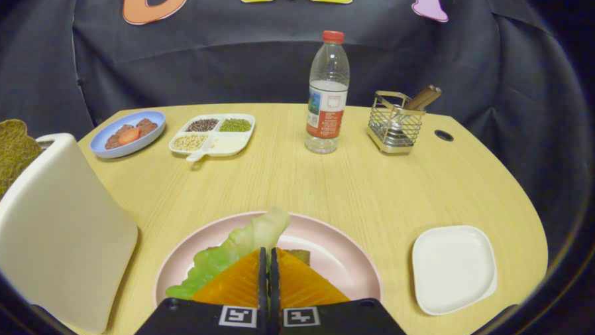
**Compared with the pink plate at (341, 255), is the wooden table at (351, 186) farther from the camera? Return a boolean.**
True

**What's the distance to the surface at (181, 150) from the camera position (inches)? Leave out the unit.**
13.5

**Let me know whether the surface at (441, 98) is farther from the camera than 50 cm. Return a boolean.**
True

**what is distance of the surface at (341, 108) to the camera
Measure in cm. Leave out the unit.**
33.3

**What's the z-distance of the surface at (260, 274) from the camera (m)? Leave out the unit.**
0.102

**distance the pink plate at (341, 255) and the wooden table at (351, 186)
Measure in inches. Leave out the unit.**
5.6

